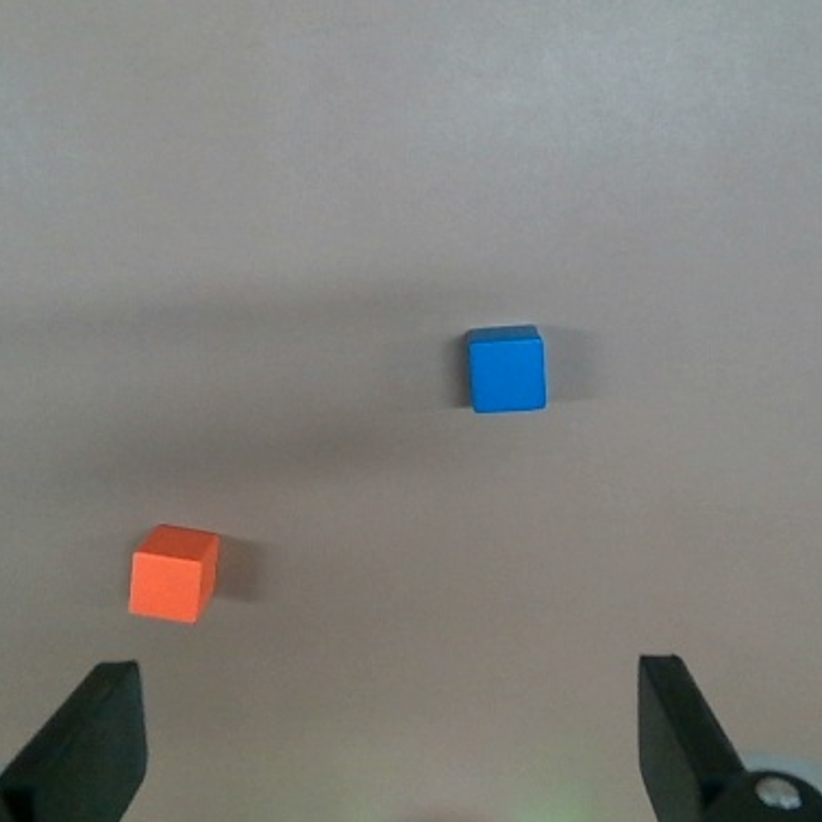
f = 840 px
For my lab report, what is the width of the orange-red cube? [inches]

2.2

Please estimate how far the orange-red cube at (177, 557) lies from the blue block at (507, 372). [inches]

10.7

